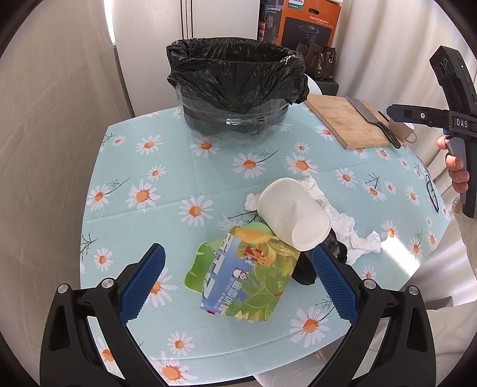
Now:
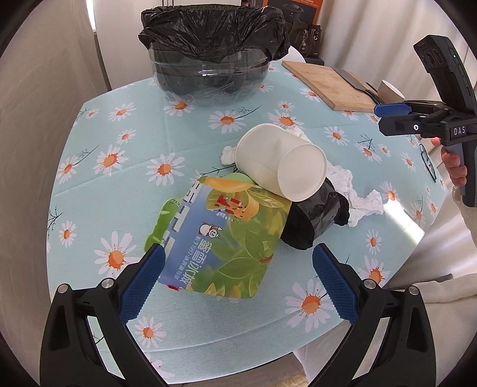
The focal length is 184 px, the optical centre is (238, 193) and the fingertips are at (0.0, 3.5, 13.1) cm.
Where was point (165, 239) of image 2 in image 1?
[207, 280]
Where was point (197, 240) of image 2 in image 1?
[231, 281]
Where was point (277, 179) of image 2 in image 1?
[291, 236]
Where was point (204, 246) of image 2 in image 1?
[236, 285]
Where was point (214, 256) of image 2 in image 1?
[243, 293]
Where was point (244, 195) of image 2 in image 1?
[265, 246]
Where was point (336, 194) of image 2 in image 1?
[337, 243]
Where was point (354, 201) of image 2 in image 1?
[354, 243]
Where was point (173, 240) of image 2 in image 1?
[213, 281]
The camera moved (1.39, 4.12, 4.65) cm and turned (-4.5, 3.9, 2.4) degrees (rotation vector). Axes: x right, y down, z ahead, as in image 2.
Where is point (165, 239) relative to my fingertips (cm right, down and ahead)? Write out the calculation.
Same point in image 1: (207, 280)
Lens distortion: too large to triangulate
Depth by eye ≈ 11.8 cm
Right of the camera ≈ -5.1 cm
Down from the camera ≈ 3.2 cm
From the fingertips = (right, down, depth) - fingertips = (-5.1, 3.2, 11.8) - (0.0, 3.5, 13.1) = (-5.1, -0.3, -1.3) cm
If I closed now, would that point be between the fingertips? no
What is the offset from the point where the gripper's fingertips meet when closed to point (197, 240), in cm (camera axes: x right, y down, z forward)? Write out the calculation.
Same point in image 1: (231, 281)
Lens distortion: too large to triangulate
Depth by eye ≈ 12.3 cm
Right of the camera = (x - centre x) · depth / focal length = (197 - 238) · 12.3 / 184 = -2.7 cm
Down from the camera = (y - centre y) · depth / focal length = (240 - 193) · 12.3 / 184 = 3.1 cm
From the fingertips = (right, down, depth) - fingertips = (-2.7, 3.1, 12.3) - (0.0, 3.5, 13.1) = (-2.7, -0.4, -0.8) cm
If I closed now, would that point be between the fingertips? maybe
